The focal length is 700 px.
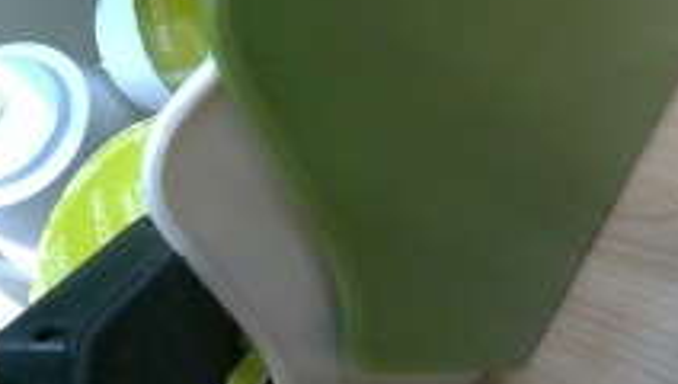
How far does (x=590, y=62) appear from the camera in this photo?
0.460 feet

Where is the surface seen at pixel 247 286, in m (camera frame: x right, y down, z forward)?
(-0.010, 0.011, 0.084)

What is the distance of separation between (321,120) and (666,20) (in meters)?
0.125

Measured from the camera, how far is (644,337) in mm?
155

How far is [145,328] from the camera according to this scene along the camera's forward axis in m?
0.071

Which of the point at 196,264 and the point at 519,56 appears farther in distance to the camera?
the point at 519,56

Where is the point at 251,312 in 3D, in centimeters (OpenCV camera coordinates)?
(-1.0, 1.4, 8.6)

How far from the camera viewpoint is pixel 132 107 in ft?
0.546

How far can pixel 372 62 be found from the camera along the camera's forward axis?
8.9 centimetres

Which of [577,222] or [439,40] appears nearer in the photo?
[439,40]

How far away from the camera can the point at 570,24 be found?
0.129 m

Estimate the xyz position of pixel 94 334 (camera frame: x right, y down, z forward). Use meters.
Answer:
(-0.021, 0.012, 0.064)

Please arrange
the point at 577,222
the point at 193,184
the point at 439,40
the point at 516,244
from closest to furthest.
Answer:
1. the point at 193,184
2. the point at 439,40
3. the point at 516,244
4. the point at 577,222

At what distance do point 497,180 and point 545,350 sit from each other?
0.060m

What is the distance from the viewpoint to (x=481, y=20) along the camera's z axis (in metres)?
0.105

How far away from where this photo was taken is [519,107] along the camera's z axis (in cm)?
12.3

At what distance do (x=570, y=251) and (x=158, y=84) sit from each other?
10.2cm

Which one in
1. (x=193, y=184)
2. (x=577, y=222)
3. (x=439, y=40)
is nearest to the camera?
(x=193, y=184)

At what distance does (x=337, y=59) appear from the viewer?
0.084m

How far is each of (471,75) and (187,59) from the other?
0.074 meters

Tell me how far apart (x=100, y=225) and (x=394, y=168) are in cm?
4.3

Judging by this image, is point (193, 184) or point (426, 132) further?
point (426, 132)
